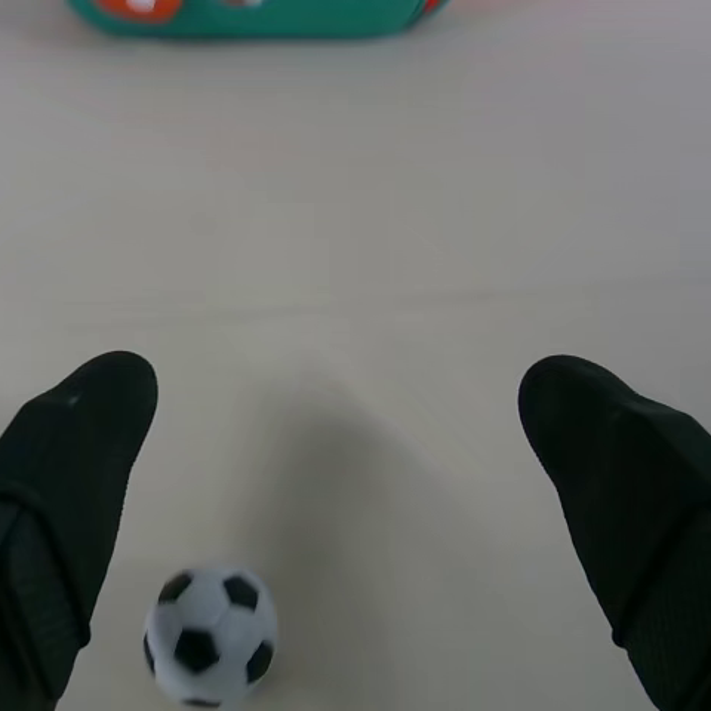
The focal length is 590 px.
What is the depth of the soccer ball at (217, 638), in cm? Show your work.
Physical span ≈ 2.2 cm
Edges: (144, 638), (276, 638)
Span in the image = 276 - 144 = 132 px
Distance = focal length × physical span / span in the image = 590 × 2.2 / 132 = 9.8 cm
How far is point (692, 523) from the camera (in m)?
0.07
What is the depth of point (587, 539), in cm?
8.0
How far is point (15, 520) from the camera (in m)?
0.06
